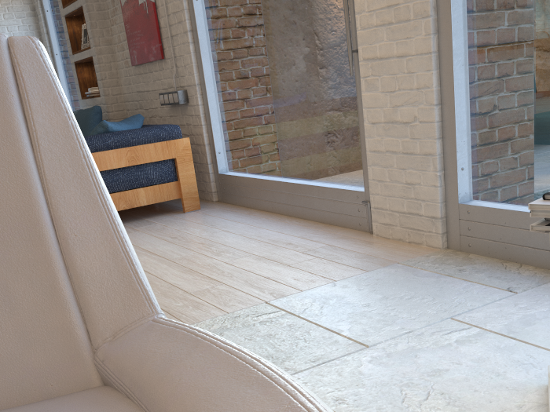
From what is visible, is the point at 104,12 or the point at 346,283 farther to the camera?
the point at 104,12

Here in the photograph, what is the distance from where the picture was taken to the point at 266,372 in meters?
0.84

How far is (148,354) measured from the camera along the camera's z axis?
103cm

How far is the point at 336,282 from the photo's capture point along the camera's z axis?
9.67 feet

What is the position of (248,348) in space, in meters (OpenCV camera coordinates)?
(-0.09, 0.49, 2.32)

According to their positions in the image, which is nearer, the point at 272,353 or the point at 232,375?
the point at 232,375

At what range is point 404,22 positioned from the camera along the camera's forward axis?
322cm

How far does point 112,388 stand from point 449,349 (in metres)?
1.30

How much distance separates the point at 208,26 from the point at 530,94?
2.91 m

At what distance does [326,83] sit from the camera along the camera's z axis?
4010mm

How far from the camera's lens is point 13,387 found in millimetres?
1119

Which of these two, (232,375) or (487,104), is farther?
(487,104)

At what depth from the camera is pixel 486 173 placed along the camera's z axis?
306cm

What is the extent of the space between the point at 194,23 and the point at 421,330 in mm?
3552

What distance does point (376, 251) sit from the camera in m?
3.38

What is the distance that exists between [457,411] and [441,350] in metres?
0.41

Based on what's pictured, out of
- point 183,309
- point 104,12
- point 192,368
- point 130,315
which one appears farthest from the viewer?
point 104,12

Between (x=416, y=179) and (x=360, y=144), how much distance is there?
0.59 metres

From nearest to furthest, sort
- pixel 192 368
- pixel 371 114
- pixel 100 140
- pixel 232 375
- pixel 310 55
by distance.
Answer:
pixel 232 375 → pixel 192 368 → pixel 371 114 → pixel 310 55 → pixel 100 140

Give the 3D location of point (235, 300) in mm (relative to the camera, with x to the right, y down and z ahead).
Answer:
(-168, 400, 2871)

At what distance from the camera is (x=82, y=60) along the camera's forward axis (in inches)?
281

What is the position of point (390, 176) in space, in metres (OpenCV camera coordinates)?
(0.58, -0.15, 3.49)

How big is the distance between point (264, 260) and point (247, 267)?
0.14m
